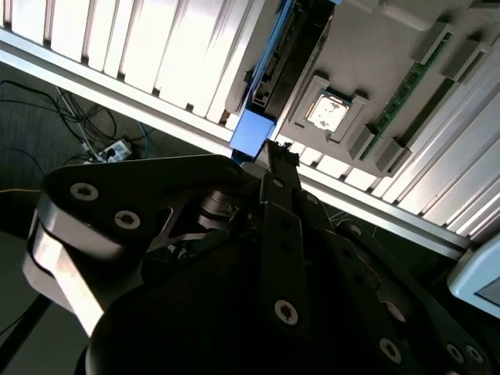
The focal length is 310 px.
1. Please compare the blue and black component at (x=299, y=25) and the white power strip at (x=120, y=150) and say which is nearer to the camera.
the blue and black component
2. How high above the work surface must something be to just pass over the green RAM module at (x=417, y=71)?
about 24 millimetres
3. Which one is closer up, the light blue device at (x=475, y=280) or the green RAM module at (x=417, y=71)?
the green RAM module
